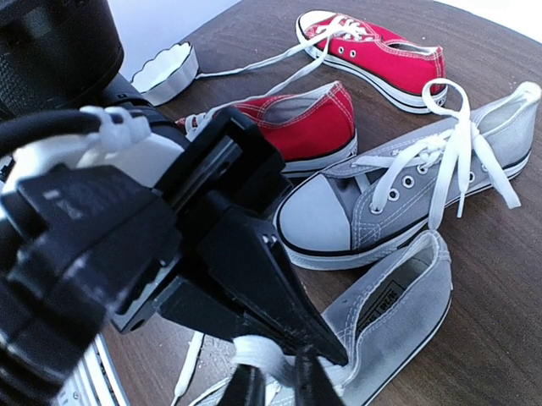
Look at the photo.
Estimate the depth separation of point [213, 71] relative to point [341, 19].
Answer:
11.6 centimeters
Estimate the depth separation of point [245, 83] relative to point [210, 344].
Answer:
16.6 centimeters
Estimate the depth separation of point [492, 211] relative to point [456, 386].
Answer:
5.0 centimeters
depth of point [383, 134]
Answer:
27.0 centimeters
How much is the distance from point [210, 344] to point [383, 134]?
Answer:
25.7 centimeters
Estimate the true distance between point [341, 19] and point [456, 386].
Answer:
41.9 centimeters
